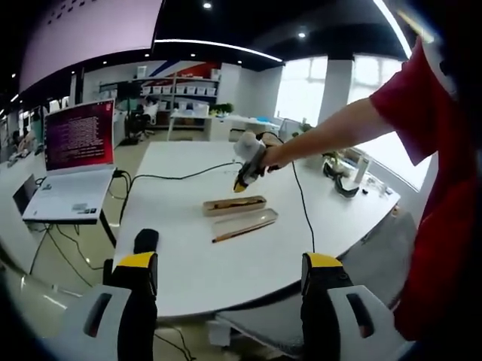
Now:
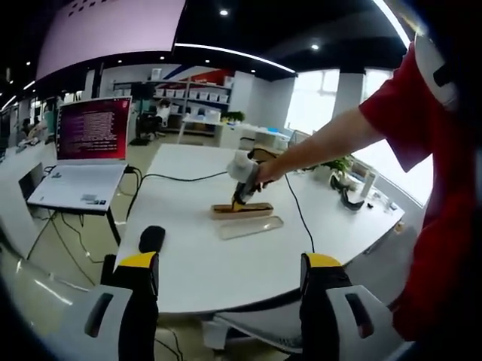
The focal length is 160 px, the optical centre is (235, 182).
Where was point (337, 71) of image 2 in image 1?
[325, 58]
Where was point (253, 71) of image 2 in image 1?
[240, 62]
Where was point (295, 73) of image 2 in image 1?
[282, 62]
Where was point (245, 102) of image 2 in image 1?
[233, 94]
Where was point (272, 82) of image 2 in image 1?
[259, 72]
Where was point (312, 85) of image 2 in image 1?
[300, 73]
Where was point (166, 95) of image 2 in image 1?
[153, 93]
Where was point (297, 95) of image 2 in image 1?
[286, 83]
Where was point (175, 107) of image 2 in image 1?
[162, 103]
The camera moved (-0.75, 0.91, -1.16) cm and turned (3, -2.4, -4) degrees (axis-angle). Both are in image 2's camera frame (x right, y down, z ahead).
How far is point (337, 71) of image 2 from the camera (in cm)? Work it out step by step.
In image 1: (325, 58)
Lens distortion: too large to triangulate
Depth by eye ~ 246.1 cm
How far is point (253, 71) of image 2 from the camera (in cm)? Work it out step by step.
In image 1: (240, 62)
Lens distortion: too large to triangulate
Depth by eye ~ 515.5 cm
